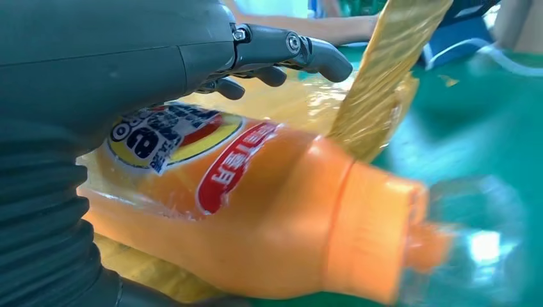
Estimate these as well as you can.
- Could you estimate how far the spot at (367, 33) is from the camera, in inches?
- 21.2 in
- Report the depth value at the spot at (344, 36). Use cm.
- 53.8 cm
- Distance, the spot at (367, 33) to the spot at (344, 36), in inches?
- 1.8 in
